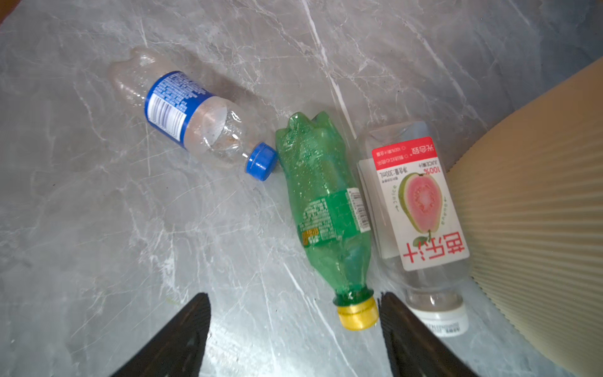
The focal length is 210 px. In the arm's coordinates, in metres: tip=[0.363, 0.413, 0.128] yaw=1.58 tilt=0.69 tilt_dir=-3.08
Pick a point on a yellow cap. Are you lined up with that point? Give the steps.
Yellow cap: pixel (358, 314)
Where the gripper would land if it went straight down: (296, 265)
Error right in the picture ≈ 0.046 m
Error up in the picture ≈ -0.025 m
Picture right, in the arm's axes = (cos(yaw), sin(yaw)) = (cos(1.58), sin(1.58)) = (-0.009, 1.000)
Picture up, in the arm's axes = (-sin(yaw), cos(yaw)) = (-1.000, -0.009)
Move = error right × picture right + error up × picture up = 0.046 × (-0.009, 1.000) + (-0.025) × (-1.000, -0.009) = (0.025, 0.046) m
Target = tip + move = (0.363, 0.413) + (0.025, 0.046) = (0.388, 0.459) m
Length of the move = √(0.025² + 0.046²) = 0.052 m
Lined up (within 0.02 m)? 0.052 ≥ 0.02, so no
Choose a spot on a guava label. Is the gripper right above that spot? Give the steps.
Guava label: pixel (421, 209)
Where the gripper would land if it went straight down: (296, 265)
Error right in the picture ≈ 0.097 m
Error up in the picture ≈ 0.045 m
Picture right, in the arm's axes = (cos(yaw), sin(yaw)) = (cos(1.58), sin(1.58)) = (-0.009, 1.000)
Picture up, in the arm's axes = (-sin(yaw), cos(yaw)) = (-1.000, -0.009)
Move = error right × picture right + error up × picture up = 0.097 × (-0.009, 1.000) + 0.045 × (-1.000, -0.009) = (-0.046, 0.097) m
Target = tip + move = (0.363, 0.413) + (-0.046, 0.097) = (0.317, 0.510) m
Length of the move = √((-0.046)² + 0.097²) = 0.107 m
Lined up (within 0.02 m)? 0.107 ≥ 0.02, so no
